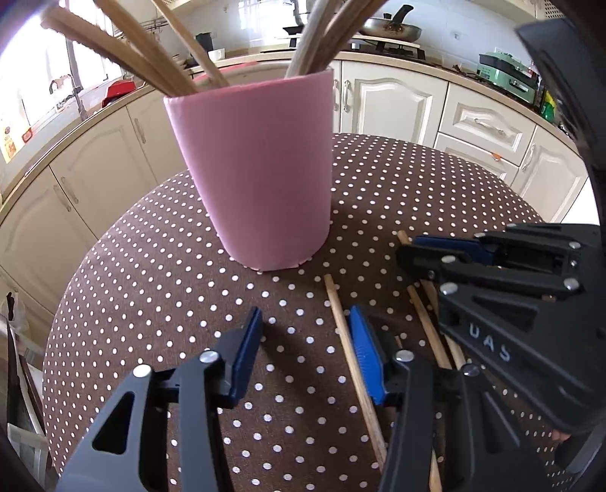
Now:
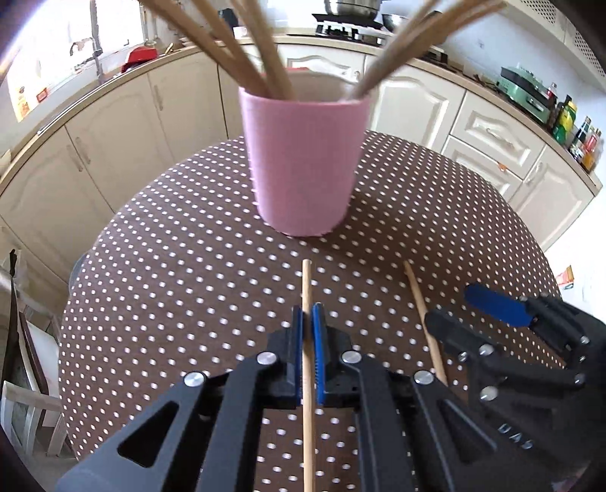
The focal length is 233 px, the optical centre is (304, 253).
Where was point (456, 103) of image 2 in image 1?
[441, 97]
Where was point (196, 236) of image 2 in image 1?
[156, 279]
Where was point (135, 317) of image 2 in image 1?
[102, 373]
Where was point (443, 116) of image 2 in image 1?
[429, 113]
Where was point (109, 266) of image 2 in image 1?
[78, 316]
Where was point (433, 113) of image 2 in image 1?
[419, 112]
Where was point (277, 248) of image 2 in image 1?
[244, 289]
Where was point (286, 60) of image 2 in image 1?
hidden
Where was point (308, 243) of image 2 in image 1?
[282, 279]
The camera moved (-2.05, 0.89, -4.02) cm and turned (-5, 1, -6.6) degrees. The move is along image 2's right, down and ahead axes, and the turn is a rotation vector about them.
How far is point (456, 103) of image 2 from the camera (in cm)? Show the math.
Same point in image 1: (441, 97)
Lens distortion: too large to triangulate
Estimated depth ≈ 57.4 cm
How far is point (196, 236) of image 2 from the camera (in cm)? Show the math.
Same point in image 1: (156, 279)
Lens distortion: too large to triangulate
Estimated depth ≈ 18.9 cm
